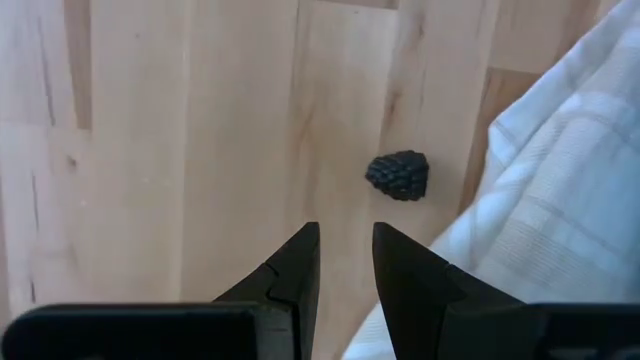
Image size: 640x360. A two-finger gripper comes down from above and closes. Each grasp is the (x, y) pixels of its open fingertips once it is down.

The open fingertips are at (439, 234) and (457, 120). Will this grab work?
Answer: No

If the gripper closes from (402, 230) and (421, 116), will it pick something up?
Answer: Yes

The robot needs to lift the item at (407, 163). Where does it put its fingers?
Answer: [[367, 210], [427, 128]]

